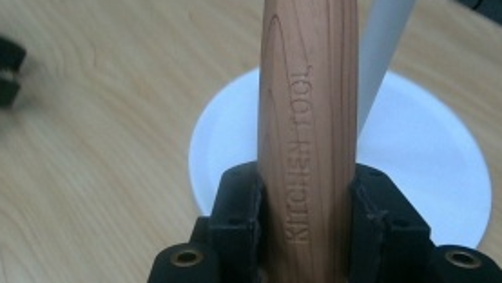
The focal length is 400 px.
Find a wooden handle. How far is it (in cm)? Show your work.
Pixel: (307, 129)
Edges: (260, 170), (354, 170)
Span in the image = 354 − 260 = 94 px
Actual span ≈ 2.2 cm
Depth = focal length × actual span / span in the image = 400 × 2.2 / 94 = 9.4 cm
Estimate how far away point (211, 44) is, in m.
0.365
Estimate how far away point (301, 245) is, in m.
0.090
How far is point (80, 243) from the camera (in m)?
0.243
